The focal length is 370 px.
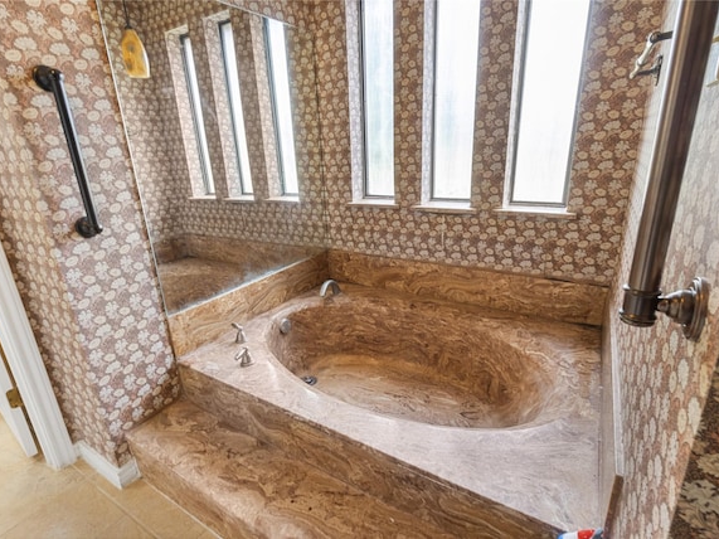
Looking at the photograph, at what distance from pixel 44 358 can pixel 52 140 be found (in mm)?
1019

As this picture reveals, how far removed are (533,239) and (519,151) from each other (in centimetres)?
47

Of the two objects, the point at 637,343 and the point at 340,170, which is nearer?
the point at 637,343

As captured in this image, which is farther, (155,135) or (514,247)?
(514,247)

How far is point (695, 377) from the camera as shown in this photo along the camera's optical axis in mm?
450

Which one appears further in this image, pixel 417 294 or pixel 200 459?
pixel 417 294

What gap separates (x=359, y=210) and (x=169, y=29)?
1.36 m

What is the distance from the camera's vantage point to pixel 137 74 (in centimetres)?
152

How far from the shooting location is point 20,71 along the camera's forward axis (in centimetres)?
115

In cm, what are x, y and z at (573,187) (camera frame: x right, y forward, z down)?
(101, 177, -39)

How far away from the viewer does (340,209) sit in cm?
250

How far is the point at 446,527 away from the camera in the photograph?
111 cm

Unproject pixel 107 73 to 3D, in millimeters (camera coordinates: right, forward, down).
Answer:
(-934, 1339, -726)

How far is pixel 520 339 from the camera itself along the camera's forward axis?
1.79 meters

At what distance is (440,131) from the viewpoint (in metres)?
2.14

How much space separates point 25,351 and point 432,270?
2.06 metres

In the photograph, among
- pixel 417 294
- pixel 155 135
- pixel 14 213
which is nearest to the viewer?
pixel 14 213

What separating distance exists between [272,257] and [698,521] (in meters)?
2.22

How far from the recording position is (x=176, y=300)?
1.76 m

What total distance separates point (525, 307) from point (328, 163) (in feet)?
4.93

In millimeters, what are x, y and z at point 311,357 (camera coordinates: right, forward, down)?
(-308, 2349, 560)

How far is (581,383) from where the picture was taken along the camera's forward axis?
4.73 ft

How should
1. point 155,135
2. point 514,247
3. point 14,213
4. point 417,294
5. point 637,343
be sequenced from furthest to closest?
point 417,294
point 514,247
point 155,135
point 14,213
point 637,343
